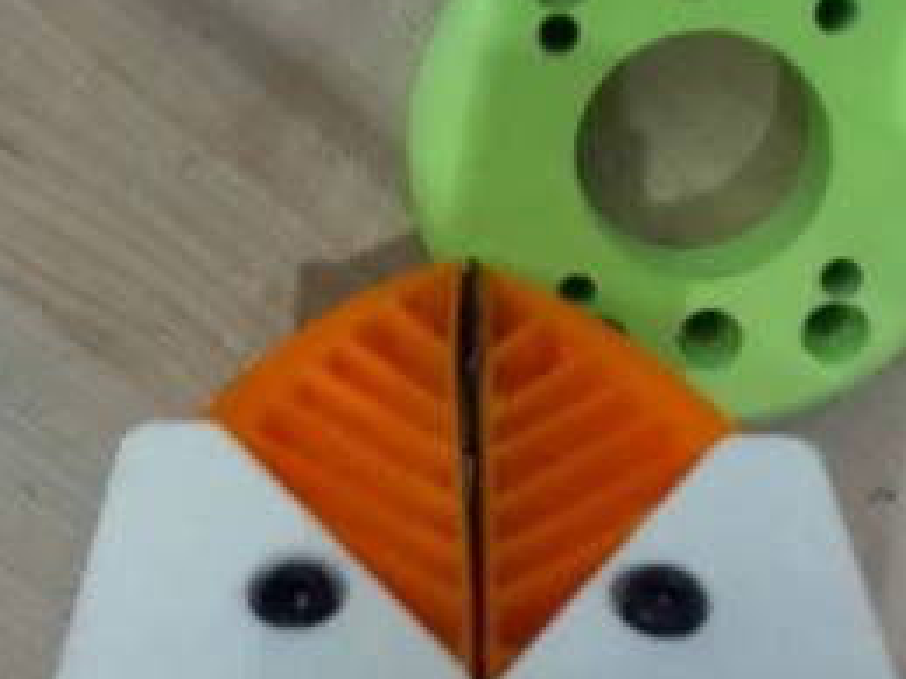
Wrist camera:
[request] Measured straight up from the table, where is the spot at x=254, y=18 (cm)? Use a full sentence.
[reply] Relative to the table, the height of the spot at x=254, y=18 is 0.0 centimetres.
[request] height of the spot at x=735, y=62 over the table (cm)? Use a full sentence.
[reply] The spot at x=735, y=62 is 0.0 centimetres above the table.
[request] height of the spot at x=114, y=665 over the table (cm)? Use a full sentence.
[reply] Relative to the table, the height of the spot at x=114, y=665 is 12.4 centimetres.
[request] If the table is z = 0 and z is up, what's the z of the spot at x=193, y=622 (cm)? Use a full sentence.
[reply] Relative to the table, the height of the spot at x=193, y=622 is 11.7 centimetres.
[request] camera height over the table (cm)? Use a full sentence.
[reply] The lens's height over the table is 21.1 centimetres.
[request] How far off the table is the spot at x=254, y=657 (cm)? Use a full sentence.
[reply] The spot at x=254, y=657 is 12.1 centimetres above the table.
